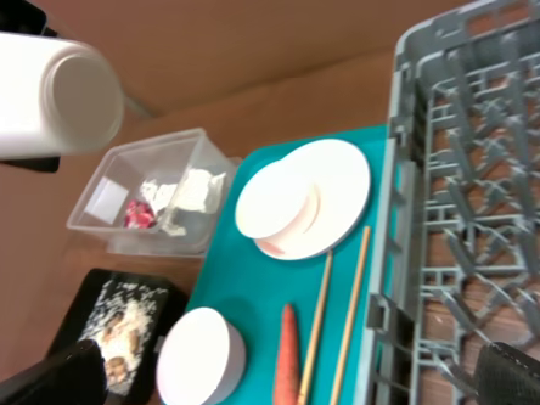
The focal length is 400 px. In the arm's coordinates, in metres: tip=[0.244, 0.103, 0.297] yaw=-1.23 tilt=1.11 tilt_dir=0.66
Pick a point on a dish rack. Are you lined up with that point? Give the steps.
Dish rack: at (528, 254)
Going straight down, the gripper lands: below the image
Error right in the image ≈ 0.065 m
Error up in the image ≈ 0.129 m
Image right, in the arm's axes = (cos(yaw), sin(yaw)) = (cos(-1.23), sin(-1.23)) = (0.334, -0.942)
Image up, in the arm's axes = (-sin(yaw), cos(yaw)) = (0.942, 0.334)
Move = error right · image right + error up · image up = 0.065 · (0.334, -0.942) + 0.129 · (0.942, 0.334) = (0.143, -0.018) m
New position = tip + move = (0.244, 0.103) + (0.143, -0.018) = (0.387, 0.085) m
Distance to move = √(0.143² + (-0.018)²) = 0.144 m
Lined up (within 0.02 m)? 0.144 ≥ 0.02, so no
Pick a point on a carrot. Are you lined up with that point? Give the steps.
Carrot: at (287, 366)
Going straight down, the gripper lands: below the image
Error right in the image ≈ -0.185 m
Error up in the image ≈ 0.078 m
Image right, in the arm's axes = (cos(yaw), sin(yaw)) = (cos(-1.23), sin(-1.23)) = (0.334, -0.942)
Image up, in the arm's axes = (-sin(yaw), cos(yaw)) = (0.942, 0.334)
Move = error right · image right + error up · image up = -0.185 · (0.334, -0.942) + 0.078 · (0.942, 0.334) = (0.012, 0.200) m
New position = tip + move = (0.244, 0.103) + (0.012, 0.200) = (0.256, 0.303) m
Distance to move = √(0.012² + 0.200²) = 0.200 m
Lined up (within 0.02 m)? 0.200 ≥ 0.02, so no
